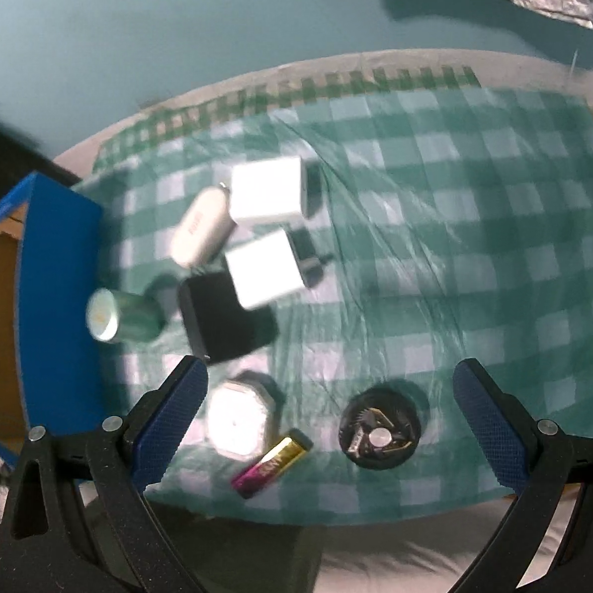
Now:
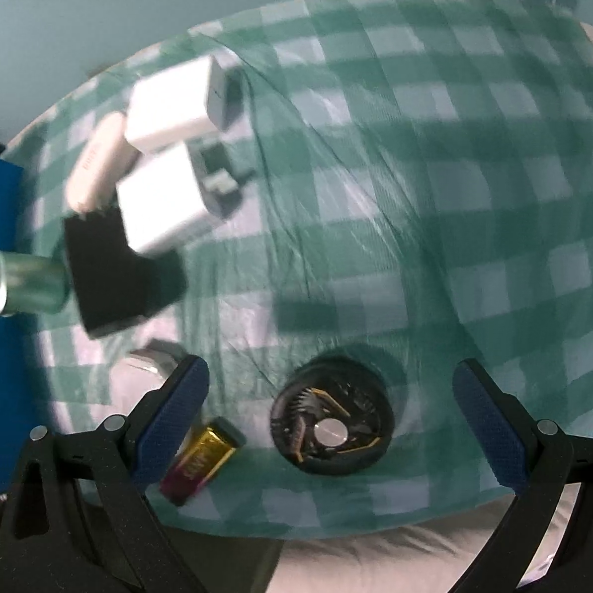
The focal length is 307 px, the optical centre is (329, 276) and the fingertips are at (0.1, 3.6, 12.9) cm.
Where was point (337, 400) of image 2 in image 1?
[386, 416]
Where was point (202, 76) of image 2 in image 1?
[296, 178]
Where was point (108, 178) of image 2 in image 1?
[211, 243]
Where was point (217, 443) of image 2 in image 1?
[293, 446]
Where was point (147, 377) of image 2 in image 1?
[244, 398]
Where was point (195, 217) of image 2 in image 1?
[294, 289]
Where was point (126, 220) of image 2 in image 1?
[236, 284]
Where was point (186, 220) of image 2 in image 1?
[287, 291]
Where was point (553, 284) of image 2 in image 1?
[539, 342]
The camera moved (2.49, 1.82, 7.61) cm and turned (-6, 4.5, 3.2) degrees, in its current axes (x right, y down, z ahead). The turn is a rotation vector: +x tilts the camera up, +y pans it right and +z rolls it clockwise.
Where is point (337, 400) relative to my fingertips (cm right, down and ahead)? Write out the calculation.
Same point in image 1: (386, 416)
Lens distortion: too large to triangulate
Depth by eye ≈ 12.9 cm
Right of the camera ≈ 0.4 cm
Down from the camera ≈ 5.6 cm
From the fingertips = (right, down, depth) - fingertips = (0.4, 5.6, 12.9) - (0.1, 3.6, 12.9) = (0.3, 2.0, 0.0) cm
Would the fingertips close on that exact spot? no
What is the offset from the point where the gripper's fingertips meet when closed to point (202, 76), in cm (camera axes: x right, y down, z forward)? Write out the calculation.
Same point in image 1: (296, 178)
Lens distortion: too large to triangulate
Depth by eye ≈ 14.2 cm
Right of the camera ≈ -7.5 cm
Down from the camera ≈ -11.8 cm
From the fingertips = (right, down, depth) - fingertips = (-7.5, -11.8, 14.2) - (0.1, 3.6, 12.9) = (-7.6, -15.4, 1.3) cm
Would the fingertips close on that exact spot? no
